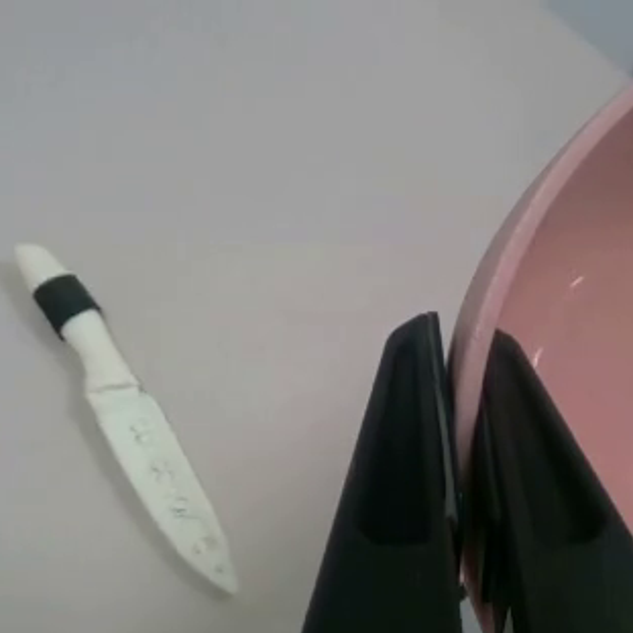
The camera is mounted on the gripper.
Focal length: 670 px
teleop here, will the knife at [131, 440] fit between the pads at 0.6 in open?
no
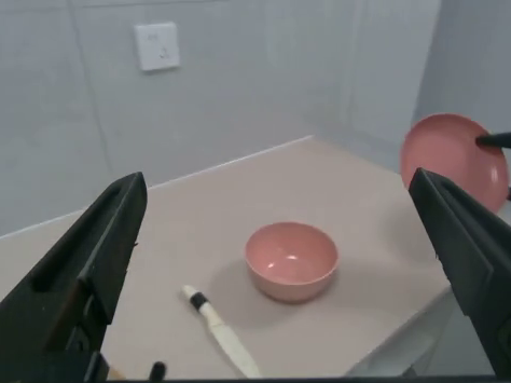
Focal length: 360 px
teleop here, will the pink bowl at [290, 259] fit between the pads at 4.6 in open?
no
